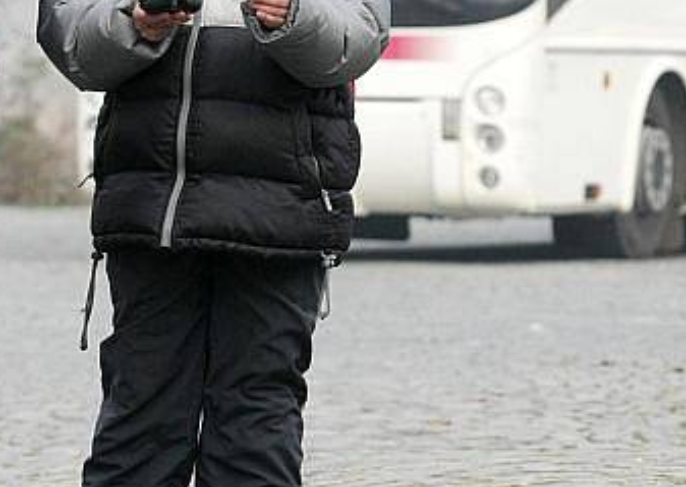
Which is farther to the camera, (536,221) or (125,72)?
(536,221)

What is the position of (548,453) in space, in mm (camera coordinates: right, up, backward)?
(609, -621, -16998)

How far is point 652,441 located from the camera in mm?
17590

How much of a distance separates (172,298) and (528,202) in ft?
69.3

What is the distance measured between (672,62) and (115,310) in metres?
23.5

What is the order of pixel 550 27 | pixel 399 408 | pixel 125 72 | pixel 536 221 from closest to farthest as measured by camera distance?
pixel 125 72 → pixel 399 408 → pixel 550 27 → pixel 536 221

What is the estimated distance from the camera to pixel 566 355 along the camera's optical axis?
23315mm

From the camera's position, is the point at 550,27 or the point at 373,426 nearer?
the point at 373,426

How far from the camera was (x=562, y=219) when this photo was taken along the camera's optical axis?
37290 mm

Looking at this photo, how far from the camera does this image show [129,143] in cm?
1155

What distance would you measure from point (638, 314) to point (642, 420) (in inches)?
347

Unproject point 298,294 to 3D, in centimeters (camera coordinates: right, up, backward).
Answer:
(-9, -10, -1177)

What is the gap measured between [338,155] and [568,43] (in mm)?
22018

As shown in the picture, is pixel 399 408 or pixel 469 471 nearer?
pixel 469 471

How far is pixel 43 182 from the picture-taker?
51066 mm

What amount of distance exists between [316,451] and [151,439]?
5455 millimetres

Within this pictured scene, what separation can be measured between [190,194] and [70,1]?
1.59 feet

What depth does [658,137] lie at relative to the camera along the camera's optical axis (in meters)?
35.3

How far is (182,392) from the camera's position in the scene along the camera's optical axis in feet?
38.8

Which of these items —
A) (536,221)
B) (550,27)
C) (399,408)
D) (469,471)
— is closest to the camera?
(469,471)

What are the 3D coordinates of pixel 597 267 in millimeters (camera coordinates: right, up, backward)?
(1522, -146, -34302)

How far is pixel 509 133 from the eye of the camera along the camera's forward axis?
32728 millimetres

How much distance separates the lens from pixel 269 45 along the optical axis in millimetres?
11314
